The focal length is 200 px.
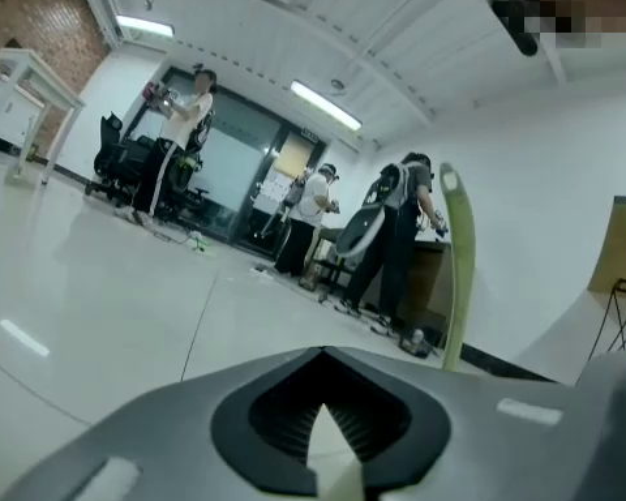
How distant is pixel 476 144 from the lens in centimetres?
159.9

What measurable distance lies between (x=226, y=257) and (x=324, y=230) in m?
1.604

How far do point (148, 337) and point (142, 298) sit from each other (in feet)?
0.622

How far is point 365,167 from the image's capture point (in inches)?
137.88

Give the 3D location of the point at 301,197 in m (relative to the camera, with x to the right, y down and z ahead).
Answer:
(-0.125, -0.599, 2.178)

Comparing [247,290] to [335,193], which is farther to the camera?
[335,193]

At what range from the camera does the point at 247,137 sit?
319.3cm

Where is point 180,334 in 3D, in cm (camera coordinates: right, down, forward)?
(-31.1, 19.7, 39.1)

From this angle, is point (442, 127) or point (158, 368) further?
point (442, 127)

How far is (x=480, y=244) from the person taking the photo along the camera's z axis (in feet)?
4.449

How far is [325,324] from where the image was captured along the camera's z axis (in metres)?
0.973

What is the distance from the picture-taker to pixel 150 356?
27.4cm

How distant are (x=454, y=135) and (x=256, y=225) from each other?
3260 mm

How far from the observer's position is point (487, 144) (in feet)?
4.869

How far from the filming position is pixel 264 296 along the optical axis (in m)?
1.028

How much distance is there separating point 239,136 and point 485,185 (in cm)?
369.4

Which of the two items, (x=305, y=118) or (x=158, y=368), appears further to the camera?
(x=305, y=118)

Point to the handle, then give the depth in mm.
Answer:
(457, 269), 167 mm
